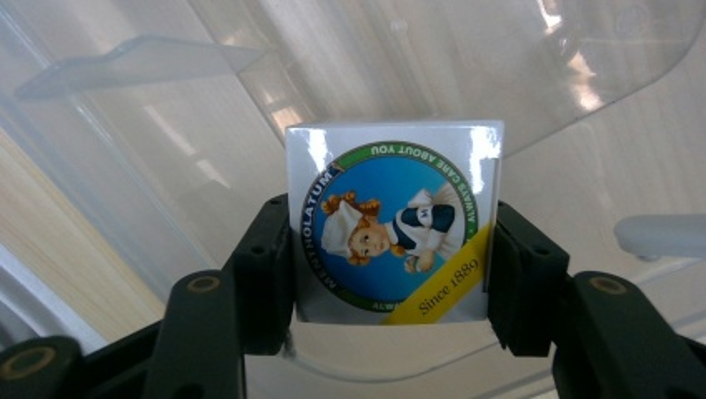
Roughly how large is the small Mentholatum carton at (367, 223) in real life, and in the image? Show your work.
Real size ≈ 4.6 cm
Edges: (292, 225), (493, 220)
Size in pixels = sqrt((493 - 292)^2 + (225 - 220)^2) = 201 px
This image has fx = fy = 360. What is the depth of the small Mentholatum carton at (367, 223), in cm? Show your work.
Depth = focal length * real size / size in pixels = 360 * 4.6 / 201 = 8.2 cm
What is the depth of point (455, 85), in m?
0.154
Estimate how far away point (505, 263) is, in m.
0.078
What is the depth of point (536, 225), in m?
0.177
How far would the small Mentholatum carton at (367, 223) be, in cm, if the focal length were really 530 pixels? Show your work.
Depth = focal length * real size / size in pixels = 530 * 4.6 / 201 = 12.1 cm
